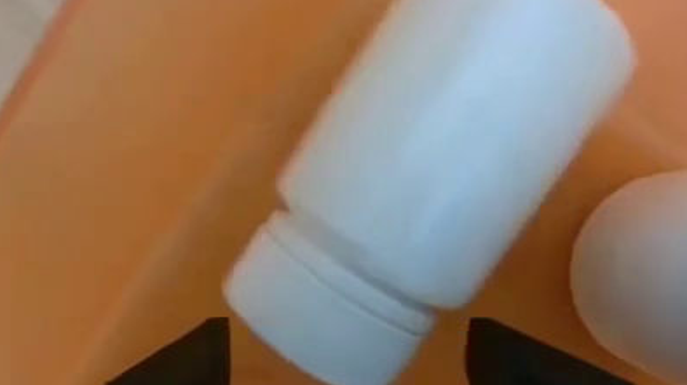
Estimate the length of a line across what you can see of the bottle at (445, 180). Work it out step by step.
Physical size ≈ 4.0 cm
Edge pixels: (331, 97), (519, 233)
Size in the image = √((519 − 331)² + (233 − 97)²) = 232 px
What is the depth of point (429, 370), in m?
0.128
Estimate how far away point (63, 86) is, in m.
0.140
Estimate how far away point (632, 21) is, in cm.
11.7
